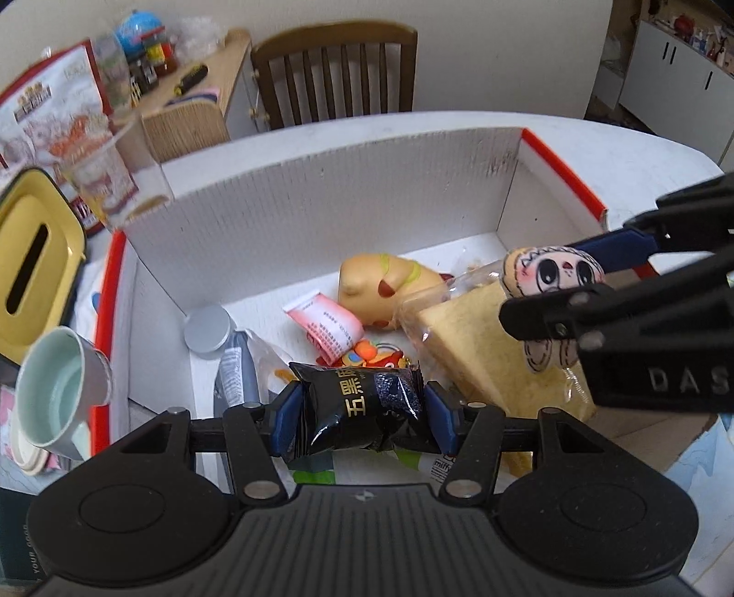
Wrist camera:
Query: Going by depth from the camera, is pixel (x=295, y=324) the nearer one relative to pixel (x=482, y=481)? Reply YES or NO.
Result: NO
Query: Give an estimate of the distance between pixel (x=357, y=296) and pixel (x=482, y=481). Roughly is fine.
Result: 15 centimeters or so.
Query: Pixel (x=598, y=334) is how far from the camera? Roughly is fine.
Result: Depth: 7 centimeters.
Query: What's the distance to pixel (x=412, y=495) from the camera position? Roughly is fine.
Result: Roughly 6 centimeters from the viewpoint.
